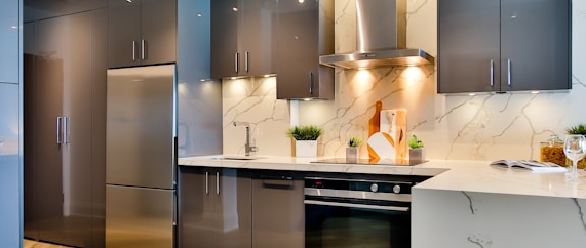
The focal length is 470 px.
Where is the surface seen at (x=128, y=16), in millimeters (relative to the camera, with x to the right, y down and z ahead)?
(-1376, -897, 3940)

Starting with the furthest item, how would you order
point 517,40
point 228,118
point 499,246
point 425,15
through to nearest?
point 228,118
point 425,15
point 517,40
point 499,246

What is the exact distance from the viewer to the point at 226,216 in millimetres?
3457

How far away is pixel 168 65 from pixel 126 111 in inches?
22.2

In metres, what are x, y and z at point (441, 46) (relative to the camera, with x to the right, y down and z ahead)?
(0.99, -0.51, 3.17)

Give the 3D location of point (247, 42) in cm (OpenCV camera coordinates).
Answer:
(-37, -66, 384)

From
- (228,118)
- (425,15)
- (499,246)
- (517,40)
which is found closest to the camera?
(499,246)

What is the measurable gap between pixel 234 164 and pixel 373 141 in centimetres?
103

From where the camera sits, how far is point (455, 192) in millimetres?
1594

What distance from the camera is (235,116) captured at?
4.15 meters

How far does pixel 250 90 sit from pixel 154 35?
0.91 metres

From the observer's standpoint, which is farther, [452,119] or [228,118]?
[228,118]

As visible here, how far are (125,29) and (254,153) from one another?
4.92 feet

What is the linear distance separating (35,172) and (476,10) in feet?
13.4

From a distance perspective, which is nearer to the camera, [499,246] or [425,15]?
[499,246]

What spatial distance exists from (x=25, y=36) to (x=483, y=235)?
4.57m

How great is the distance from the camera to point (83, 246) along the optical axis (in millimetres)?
4151

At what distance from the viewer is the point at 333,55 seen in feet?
11.1

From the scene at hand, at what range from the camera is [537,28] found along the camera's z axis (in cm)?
291

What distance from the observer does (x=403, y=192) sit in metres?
2.84

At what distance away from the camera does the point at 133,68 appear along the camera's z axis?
3876 mm

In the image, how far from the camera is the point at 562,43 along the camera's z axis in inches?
112

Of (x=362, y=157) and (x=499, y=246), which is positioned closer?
(x=499, y=246)
